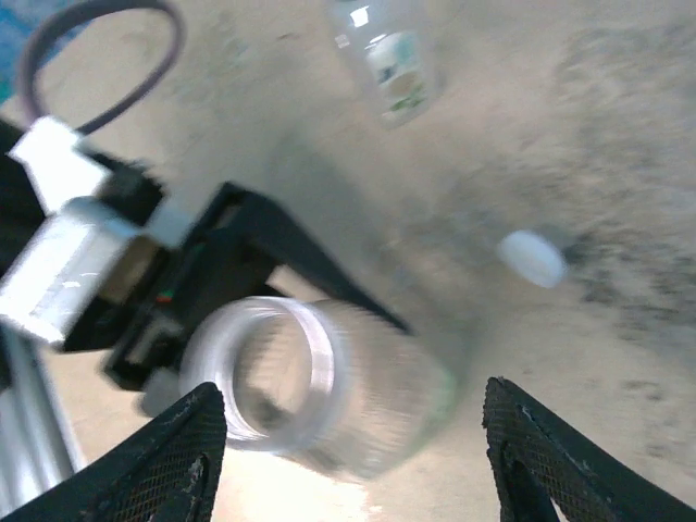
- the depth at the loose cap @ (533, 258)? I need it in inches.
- 11.1 inches
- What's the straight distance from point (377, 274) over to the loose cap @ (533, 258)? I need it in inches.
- 4.2 inches
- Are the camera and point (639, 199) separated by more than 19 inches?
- No
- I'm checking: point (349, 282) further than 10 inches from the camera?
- No
